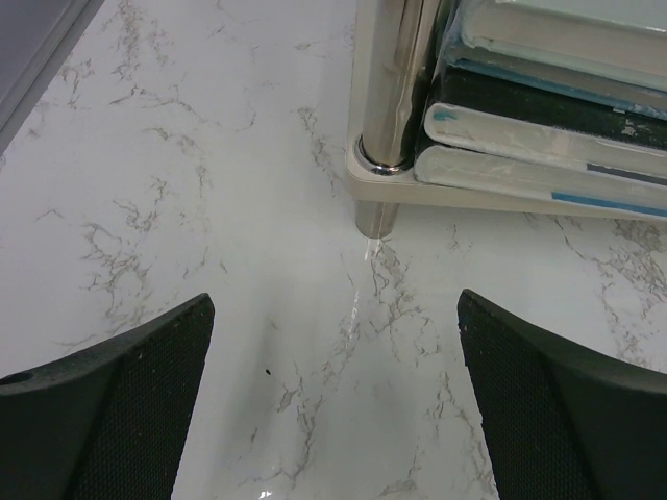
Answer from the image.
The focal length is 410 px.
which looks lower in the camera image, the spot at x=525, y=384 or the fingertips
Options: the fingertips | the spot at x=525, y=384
the spot at x=525, y=384

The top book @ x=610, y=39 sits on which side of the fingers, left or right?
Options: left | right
right

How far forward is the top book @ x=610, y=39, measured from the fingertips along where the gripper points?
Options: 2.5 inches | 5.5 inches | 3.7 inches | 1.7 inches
1.7 inches

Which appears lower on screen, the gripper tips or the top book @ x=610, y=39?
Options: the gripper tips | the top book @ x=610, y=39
the gripper tips

